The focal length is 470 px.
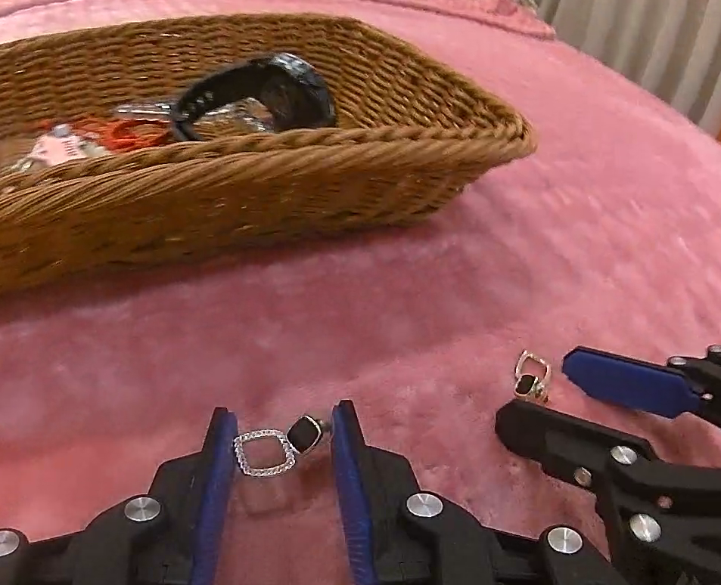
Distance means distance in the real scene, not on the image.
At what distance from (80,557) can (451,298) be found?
0.162m

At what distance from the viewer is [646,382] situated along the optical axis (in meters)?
0.150

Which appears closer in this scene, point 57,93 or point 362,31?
point 57,93

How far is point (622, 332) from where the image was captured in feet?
0.665

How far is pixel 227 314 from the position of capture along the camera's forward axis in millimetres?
157

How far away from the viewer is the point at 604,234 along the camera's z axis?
270 millimetres

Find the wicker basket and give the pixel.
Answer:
(166, 206)

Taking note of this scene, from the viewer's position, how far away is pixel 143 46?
8.86 inches

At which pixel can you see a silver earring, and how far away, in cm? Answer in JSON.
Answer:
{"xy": [279, 446], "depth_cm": 12.7}

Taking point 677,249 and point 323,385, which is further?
point 677,249

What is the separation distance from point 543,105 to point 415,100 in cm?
30.6

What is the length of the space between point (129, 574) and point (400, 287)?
149 mm

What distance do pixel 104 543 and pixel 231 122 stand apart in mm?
186

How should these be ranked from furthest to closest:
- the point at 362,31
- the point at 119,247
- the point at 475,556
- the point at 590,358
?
the point at 362,31, the point at 590,358, the point at 119,247, the point at 475,556

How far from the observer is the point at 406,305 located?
0.180 meters

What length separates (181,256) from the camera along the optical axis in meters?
0.168

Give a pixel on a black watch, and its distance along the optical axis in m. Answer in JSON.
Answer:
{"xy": [264, 97], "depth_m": 0.197}

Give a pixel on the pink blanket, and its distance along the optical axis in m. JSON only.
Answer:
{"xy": [551, 199], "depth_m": 0.284}

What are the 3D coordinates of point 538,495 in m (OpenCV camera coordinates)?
(0.060, 0.064, 0.133)

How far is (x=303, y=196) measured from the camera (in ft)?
0.536

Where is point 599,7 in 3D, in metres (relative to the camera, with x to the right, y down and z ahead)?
(1.082, -1.207, 1.534)
